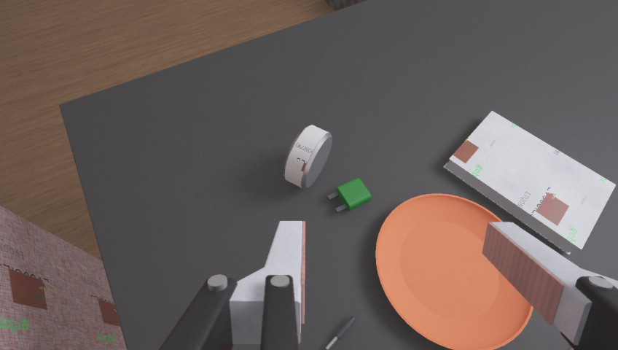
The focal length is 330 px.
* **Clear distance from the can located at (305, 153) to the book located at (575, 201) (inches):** 7
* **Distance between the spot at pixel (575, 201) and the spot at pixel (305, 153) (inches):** 15
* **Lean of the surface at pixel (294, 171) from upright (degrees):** 23
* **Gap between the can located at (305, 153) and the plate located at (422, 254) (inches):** 4
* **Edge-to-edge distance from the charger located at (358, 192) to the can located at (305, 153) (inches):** 1
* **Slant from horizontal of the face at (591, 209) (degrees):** 0
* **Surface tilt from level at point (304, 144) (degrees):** 13
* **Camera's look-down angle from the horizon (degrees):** 59
